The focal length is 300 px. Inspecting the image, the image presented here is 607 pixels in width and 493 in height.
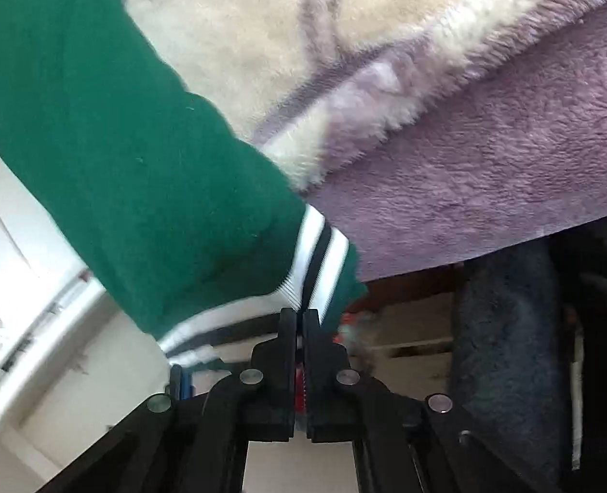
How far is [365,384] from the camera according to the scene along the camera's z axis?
0.248 ft

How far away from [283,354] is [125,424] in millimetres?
55

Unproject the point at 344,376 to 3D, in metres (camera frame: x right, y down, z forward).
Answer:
(0.012, 0.037, 0.079)

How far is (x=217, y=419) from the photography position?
0.063m

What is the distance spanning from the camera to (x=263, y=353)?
9.4 cm

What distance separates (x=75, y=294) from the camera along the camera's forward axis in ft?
3.817

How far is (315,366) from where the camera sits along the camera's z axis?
0.087 meters

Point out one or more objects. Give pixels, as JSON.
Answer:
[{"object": "dark fuzzy cloth", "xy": [567, 348]}, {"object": "blanket", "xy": [398, 35]}]

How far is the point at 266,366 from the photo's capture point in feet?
0.291

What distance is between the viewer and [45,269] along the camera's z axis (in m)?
1.063

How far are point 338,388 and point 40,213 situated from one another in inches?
64.25

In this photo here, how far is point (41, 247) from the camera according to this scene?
3.412ft

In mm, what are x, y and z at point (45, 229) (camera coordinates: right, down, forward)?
(-1258, -78, 1050)

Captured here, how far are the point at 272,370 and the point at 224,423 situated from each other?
1.08 inches
